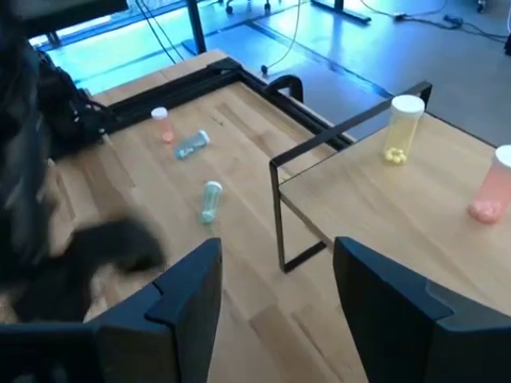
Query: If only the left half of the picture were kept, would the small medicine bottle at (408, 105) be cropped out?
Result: Yes
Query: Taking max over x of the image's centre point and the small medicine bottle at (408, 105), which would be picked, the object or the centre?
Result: The object
